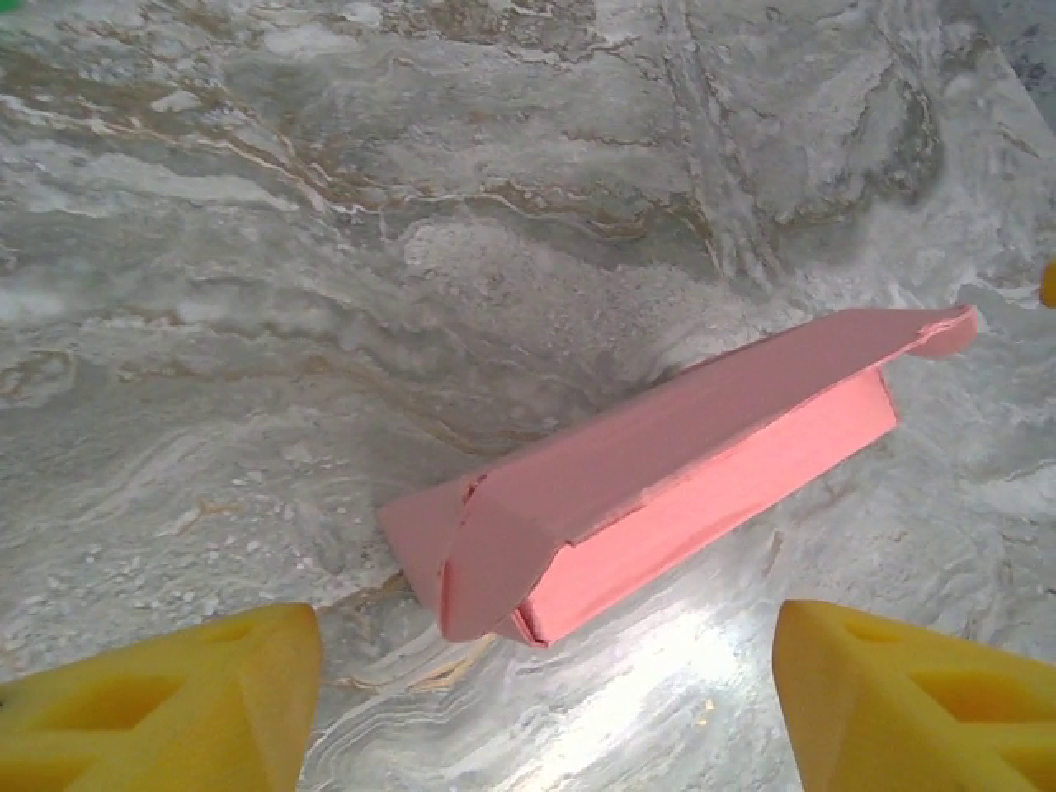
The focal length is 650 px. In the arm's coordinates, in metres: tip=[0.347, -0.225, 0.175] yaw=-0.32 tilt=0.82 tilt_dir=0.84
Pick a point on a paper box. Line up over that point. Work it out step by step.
Paper box: at (522, 548)
Spot straight below the gripper: (465, 627)
Offset right in the picture ≈ 0.009 m
Offset up in the picture ≈ 0.015 m
Picture right, in the arm's axes = (cos(yaw), sin(yaw)) = (cos(-0.32), sin(-0.32)) = (0.949, -0.315)
Picture up, in the arm's axes = (-sin(yaw), cos(yaw)) = (0.315, 0.949)
Move = offset right × picture right + offset up × picture up = 0.009 × (0.949, -0.315) + 0.015 × (0.315, 0.949) = (0.013, 0.011) m
New position = tip + move = (0.347, -0.225) + (0.013, 0.011) = (0.360, -0.214) m
Distance to move = √(0.013² + 0.011²) = 0.017 m
Lined up to begin with (within 0.02 m)? 0.017 < 0.02, so yes
